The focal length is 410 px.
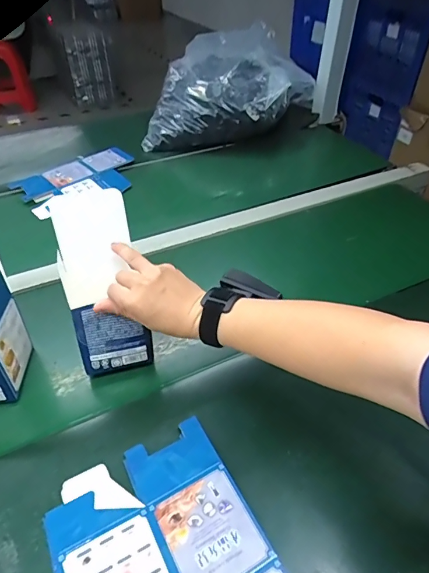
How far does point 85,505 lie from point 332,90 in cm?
93.0

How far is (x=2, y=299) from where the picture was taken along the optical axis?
43.7 centimetres

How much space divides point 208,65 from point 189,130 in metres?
0.166

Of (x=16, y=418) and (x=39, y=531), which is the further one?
(x=16, y=418)

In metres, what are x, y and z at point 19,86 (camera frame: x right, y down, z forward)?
(-1.101, -1.127, 2.319)

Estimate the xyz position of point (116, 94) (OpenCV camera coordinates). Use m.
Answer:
(-0.615, -1.205, 2.586)

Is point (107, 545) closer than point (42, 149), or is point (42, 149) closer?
point (107, 545)

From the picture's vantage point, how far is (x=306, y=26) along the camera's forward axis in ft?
6.866

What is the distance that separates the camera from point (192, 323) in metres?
0.407

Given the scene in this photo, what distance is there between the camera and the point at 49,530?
14.03 inches

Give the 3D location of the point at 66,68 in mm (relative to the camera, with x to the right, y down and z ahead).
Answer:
(-858, -1259, 2376)

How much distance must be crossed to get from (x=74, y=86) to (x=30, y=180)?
199.1 centimetres

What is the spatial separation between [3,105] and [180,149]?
1962 millimetres

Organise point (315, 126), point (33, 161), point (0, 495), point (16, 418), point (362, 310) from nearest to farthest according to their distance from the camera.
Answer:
point (362, 310) → point (0, 495) → point (16, 418) → point (33, 161) → point (315, 126)

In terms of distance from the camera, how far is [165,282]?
40.9cm

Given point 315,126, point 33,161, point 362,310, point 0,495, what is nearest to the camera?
point 362,310

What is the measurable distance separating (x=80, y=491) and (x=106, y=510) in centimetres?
3.1

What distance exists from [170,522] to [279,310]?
0.211m

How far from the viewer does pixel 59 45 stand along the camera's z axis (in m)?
2.294

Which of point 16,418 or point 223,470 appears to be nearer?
point 223,470

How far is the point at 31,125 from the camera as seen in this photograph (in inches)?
93.08

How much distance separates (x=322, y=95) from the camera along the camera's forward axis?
0.950 meters

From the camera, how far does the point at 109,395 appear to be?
0.491 m
